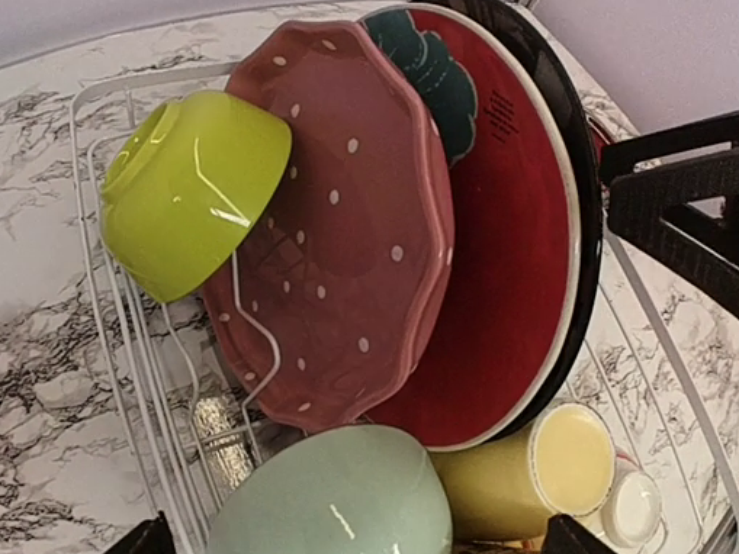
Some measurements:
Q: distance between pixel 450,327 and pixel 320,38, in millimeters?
Roughly 139 millimetres in a straight line.
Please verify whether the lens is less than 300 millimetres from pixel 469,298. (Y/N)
Y
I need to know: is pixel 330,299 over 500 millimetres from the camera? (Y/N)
N
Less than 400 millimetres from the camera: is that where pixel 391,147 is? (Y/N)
Y
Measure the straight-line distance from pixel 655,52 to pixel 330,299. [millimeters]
Around 639 millimetres, point to point.
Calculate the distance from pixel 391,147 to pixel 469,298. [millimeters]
They're about 70 millimetres apart.
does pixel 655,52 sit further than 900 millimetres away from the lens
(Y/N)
N
